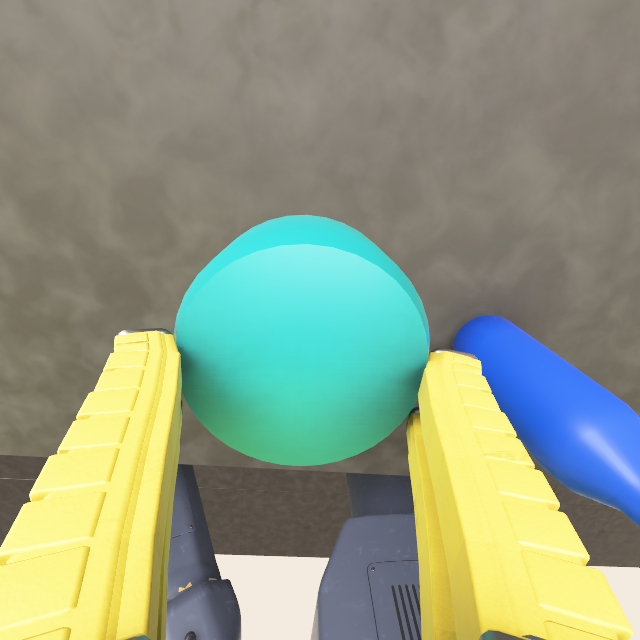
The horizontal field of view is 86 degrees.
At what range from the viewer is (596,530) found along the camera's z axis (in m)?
2.163

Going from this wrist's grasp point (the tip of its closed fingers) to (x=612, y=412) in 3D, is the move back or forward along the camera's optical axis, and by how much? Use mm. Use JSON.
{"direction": "forward", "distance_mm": 71}

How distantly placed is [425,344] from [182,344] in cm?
9.0

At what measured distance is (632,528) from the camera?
2.169 m

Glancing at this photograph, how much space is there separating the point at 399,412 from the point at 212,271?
91 mm

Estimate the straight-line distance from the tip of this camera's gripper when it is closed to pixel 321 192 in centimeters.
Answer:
22.0

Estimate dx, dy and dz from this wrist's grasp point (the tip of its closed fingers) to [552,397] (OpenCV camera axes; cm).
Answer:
(17.0, 2.6, 9.5)

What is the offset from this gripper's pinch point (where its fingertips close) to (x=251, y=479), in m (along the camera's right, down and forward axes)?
(-0.367, 0.845, 1.735)

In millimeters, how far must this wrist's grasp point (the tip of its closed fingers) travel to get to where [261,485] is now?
1992

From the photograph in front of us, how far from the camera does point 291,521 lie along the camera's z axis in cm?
201.8

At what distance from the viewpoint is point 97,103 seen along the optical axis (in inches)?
10.93

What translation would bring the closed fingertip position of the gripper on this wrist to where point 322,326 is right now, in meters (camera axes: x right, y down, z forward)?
(0.009, -0.026, -0.024)

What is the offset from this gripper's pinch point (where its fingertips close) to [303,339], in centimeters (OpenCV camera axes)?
(0.2, -2.1, -2.3)

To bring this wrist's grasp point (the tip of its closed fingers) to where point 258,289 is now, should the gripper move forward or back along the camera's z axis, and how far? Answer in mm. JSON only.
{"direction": "back", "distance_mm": 28}

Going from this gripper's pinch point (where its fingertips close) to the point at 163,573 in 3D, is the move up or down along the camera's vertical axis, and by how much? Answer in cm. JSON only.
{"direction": "down", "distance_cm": 3.2}

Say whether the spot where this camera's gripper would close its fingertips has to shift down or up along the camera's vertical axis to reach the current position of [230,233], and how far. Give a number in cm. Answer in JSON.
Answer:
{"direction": "up", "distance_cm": 10.9}

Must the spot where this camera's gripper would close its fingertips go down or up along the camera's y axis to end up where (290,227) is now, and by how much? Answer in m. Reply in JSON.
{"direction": "up", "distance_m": 0.061}

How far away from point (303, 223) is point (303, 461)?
0.326ft

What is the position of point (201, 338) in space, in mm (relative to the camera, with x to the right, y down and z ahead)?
(-42, 7, 122)

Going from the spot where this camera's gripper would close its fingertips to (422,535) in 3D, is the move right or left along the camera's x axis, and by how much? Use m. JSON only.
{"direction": "right", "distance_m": 0.039}
